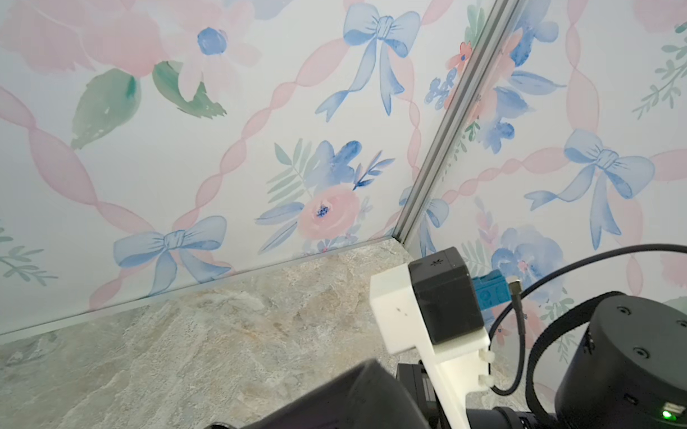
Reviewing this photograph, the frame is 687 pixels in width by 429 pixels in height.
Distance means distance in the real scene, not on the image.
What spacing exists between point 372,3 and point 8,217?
0.47 m

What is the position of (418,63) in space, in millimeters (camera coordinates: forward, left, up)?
(646, -131, 235)

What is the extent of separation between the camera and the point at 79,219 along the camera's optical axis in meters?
0.48

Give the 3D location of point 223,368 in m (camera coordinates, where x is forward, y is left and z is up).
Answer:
(0.515, 0.156, -0.195)

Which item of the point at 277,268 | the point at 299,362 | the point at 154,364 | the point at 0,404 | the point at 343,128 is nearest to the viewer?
the point at 0,404

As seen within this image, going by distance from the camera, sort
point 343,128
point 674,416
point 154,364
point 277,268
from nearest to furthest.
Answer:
point 674,416, point 154,364, point 343,128, point 277,268

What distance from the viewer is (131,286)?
22.27 inches

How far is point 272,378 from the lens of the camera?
0.52m

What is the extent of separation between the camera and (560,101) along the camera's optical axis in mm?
624

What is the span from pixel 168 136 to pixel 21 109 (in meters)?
0.12

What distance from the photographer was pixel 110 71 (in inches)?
16.39

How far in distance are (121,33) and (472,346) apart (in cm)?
41.2

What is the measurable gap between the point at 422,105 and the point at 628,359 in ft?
2.06

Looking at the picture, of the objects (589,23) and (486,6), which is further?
(486,6)

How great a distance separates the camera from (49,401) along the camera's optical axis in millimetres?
437

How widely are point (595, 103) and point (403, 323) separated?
0.61 m

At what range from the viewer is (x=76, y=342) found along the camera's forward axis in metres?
0.49

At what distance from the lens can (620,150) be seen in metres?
0.56

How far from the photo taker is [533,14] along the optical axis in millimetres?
648

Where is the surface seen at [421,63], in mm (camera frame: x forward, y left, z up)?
(651, -137, 236)

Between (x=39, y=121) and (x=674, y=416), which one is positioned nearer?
(x=674, y=416)

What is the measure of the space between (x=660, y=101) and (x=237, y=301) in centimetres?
69.9

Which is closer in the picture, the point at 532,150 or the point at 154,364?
the point at 154,364
